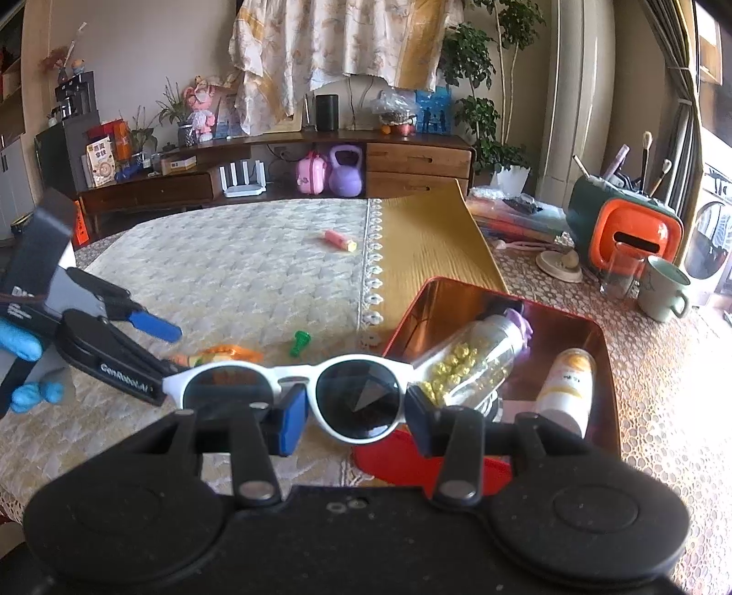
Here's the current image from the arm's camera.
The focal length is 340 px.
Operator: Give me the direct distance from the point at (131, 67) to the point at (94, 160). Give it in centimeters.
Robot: 70.4 centimeters.
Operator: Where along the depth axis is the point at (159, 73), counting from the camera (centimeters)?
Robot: 151.2 centimeters.
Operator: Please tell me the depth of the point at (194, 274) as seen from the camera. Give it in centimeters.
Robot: 45.5 centimeters.
